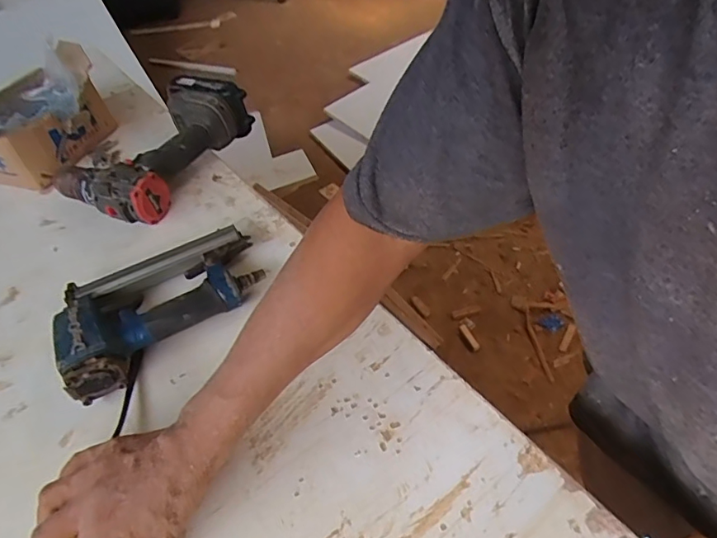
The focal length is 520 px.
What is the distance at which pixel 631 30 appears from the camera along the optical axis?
0.648 feet

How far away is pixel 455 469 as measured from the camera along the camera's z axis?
16.08 inches

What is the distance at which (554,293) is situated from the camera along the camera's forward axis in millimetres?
1466

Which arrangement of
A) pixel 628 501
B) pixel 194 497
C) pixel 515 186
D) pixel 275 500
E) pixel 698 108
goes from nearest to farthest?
pixel 698 108
pixel 515 186
pixel 194 497
pixel 275 500
pixel 628 501

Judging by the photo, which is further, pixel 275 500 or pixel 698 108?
pixel 275 500

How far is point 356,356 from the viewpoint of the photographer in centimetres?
48.6

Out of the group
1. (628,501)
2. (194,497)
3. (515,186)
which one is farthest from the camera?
(628,501)

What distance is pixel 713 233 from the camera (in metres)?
0.22

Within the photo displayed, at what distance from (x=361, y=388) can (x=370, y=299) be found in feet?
0.37

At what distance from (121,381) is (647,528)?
0.67 meters

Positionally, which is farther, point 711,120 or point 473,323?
point 473,323

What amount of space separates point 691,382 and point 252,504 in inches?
12.47

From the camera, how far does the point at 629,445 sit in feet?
1.62

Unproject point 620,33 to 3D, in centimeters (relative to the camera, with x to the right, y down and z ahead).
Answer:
(10.2, -9.1, 20.0)

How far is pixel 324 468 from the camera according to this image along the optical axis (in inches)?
16.60

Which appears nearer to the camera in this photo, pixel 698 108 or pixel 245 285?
pixel 698 108

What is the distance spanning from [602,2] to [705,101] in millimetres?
53

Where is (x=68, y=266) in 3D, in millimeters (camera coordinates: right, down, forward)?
(-332, -2, 604)

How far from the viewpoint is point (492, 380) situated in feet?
4.32

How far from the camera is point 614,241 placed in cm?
27.6

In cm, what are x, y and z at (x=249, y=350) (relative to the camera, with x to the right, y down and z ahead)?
(-7.8, 5.9, 37.9)

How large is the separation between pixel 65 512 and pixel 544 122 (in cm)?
38.9

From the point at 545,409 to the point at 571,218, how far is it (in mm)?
1080
